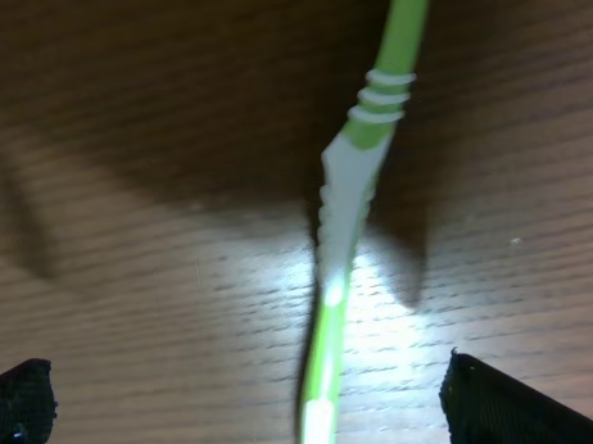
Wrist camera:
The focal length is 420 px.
sideways alignment to the toothbrush	0.9 inches to the right.
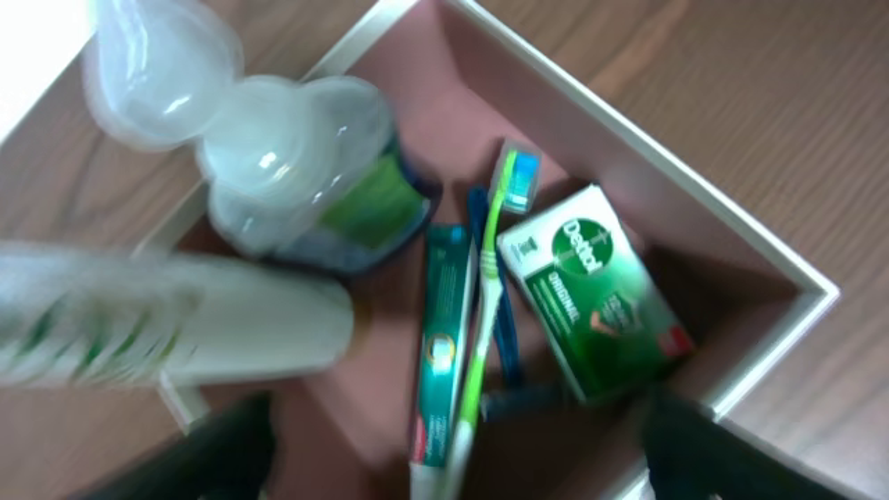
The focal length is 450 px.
sideways alignment to the white bottle near x=322, y=202	1.7 inches to the left.
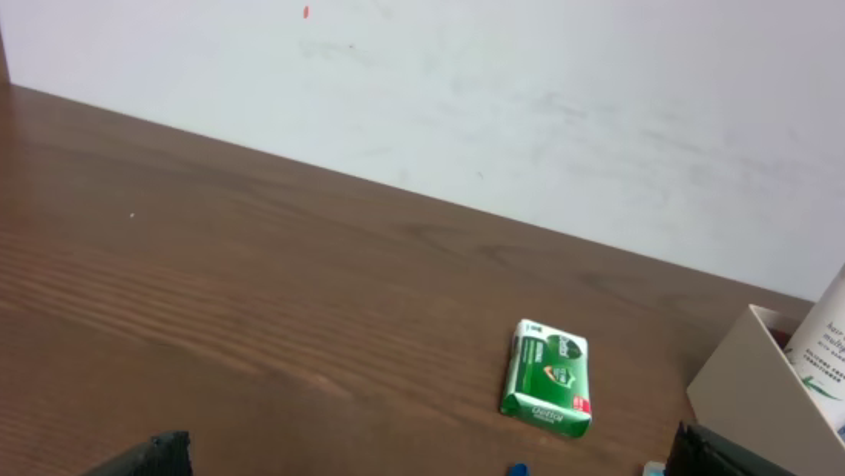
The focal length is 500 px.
sideways alignment to the box near x=752, y=404	8.6 inches to the right.
